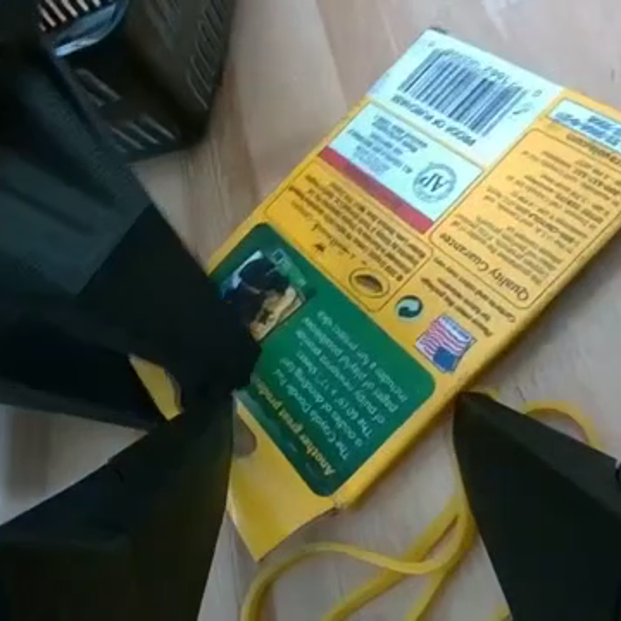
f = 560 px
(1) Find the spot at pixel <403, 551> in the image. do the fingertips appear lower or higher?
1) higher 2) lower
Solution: 1) higher
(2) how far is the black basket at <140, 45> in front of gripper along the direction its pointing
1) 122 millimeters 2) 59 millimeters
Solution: 2) 59 millimeters
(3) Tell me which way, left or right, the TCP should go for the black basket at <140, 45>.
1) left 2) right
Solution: 1) left
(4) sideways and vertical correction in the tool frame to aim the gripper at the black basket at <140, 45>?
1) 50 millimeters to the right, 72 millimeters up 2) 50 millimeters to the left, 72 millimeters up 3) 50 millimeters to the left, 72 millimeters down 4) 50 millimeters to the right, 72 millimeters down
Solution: 2) 50 millimeters to the left, 72 millimeters up
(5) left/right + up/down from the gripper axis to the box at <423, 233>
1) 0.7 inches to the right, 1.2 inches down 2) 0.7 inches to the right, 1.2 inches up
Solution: 2) 0.7 inches to the right, 1.2 inches up
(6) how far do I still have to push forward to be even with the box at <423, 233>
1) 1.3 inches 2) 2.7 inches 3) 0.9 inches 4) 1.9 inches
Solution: 3) 0.9 inches
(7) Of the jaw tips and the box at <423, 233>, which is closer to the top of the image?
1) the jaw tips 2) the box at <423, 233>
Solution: 2) the box at <423, 233>
